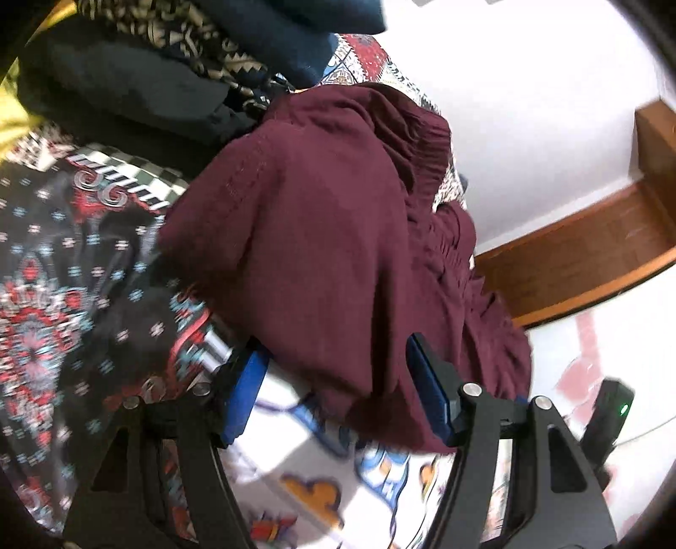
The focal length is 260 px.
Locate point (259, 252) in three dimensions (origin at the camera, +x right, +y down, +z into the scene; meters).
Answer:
(-0.028, -0.007, 0.090)

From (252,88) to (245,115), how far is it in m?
0.021

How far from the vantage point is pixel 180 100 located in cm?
10.6

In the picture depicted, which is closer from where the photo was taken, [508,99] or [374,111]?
[374,111]

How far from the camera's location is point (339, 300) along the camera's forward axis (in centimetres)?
9.9

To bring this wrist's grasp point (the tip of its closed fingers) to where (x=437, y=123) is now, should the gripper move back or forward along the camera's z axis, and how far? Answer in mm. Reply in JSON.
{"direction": "forward", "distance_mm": 32}

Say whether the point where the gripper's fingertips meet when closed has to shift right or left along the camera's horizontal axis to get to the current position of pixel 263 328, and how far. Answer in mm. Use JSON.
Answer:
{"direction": "left", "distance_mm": 28}

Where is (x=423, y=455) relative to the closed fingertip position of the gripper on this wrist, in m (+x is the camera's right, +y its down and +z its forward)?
(0.061, 0.096, 0.014)

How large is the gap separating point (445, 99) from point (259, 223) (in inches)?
62.54

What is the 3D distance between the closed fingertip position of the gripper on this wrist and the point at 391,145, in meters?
0.136

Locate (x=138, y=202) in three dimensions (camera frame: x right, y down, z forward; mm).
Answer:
(-132, -47, 129)

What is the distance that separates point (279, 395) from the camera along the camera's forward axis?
0.369 feet

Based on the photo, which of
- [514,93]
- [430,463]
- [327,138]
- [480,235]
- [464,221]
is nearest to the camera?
[327,138]

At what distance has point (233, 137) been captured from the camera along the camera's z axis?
5.90 inches

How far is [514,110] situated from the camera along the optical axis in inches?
42.49

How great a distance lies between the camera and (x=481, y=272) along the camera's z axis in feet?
6.998

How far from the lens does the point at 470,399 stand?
66 mm

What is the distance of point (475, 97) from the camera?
3.592 ft

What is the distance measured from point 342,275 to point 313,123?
0.079 meters

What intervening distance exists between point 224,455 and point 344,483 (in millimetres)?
63

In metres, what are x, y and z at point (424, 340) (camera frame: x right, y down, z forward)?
(0.035, 0.028, 0.100)

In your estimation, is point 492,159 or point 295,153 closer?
point 295,153

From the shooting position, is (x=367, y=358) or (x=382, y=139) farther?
(x=382, y=139)

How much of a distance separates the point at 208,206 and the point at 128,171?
0.384ft

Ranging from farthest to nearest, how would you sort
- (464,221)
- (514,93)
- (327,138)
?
(514,93), (464,221), (327,138)

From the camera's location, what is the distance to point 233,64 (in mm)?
113
